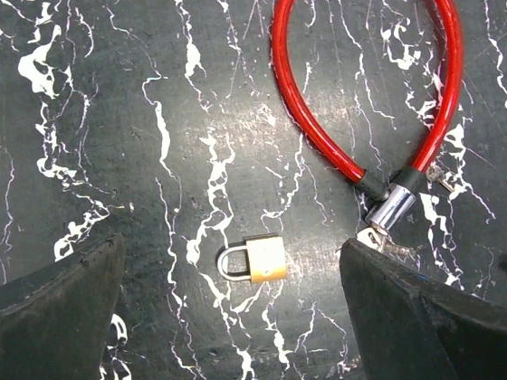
How much jaw opening does the small brass padlock require in centimeters? About 3.8 cm
In the real world, how long is the small brass padlock in centimeters? About 5.8 cm
